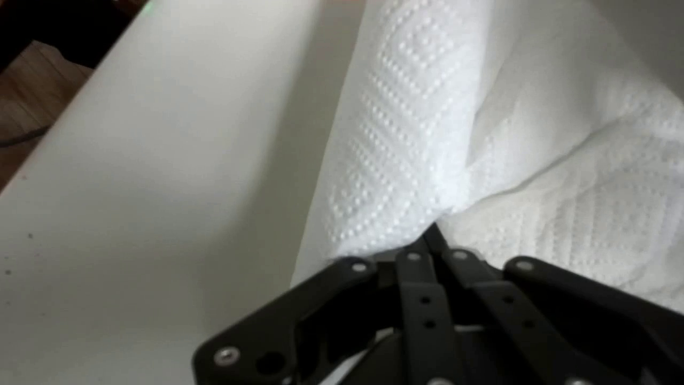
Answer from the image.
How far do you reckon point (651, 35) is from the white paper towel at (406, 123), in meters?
0.106 m.
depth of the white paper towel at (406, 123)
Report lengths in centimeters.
12.8 cm.
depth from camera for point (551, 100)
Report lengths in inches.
6.2 in.
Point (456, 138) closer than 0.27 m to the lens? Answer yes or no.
Yes.
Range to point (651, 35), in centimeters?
15.0 cm.
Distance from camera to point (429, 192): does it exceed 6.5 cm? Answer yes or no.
Yes.
